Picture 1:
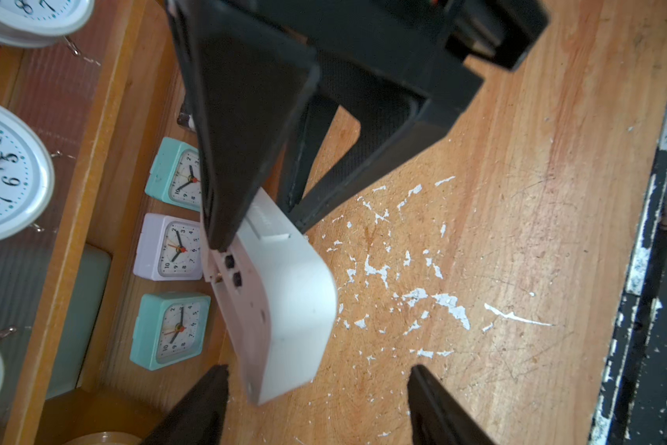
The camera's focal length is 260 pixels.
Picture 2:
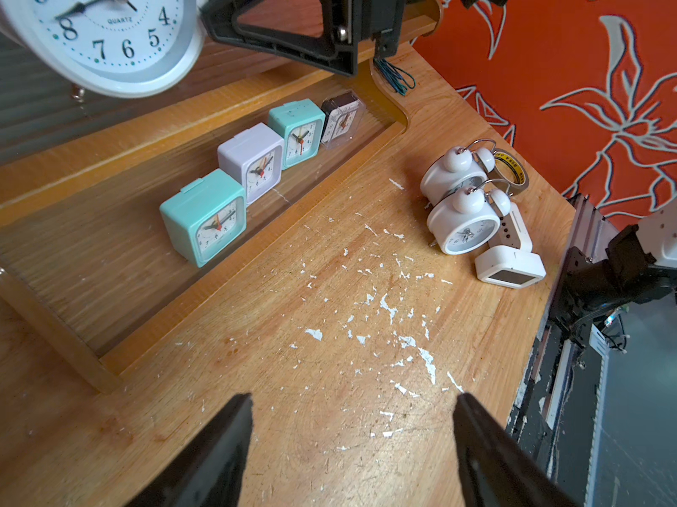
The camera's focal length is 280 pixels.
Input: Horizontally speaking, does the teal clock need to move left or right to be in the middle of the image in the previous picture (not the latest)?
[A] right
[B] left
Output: A
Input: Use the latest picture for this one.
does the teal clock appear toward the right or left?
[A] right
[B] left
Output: B
